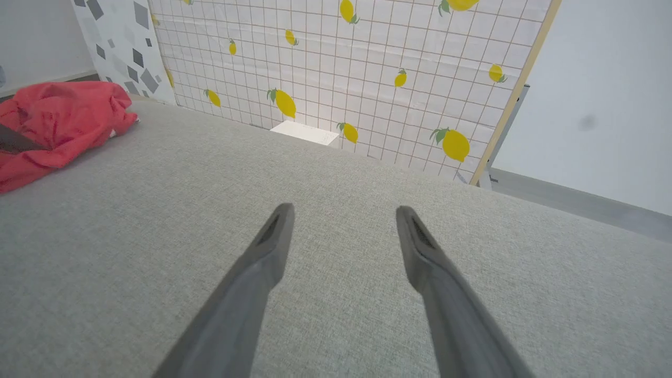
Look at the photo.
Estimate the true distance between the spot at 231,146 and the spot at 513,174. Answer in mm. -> Approximately 940 millimeters.
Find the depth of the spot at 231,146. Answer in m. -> Approximately 0.335 meters.
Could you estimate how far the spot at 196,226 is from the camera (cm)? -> Approximately 21.6 centimeters.
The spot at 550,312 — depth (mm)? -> Approximately 179 millimeters.
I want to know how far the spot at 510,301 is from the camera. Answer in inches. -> Approximately 7.3 inches.
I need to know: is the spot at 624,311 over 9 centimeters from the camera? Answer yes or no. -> Yes.
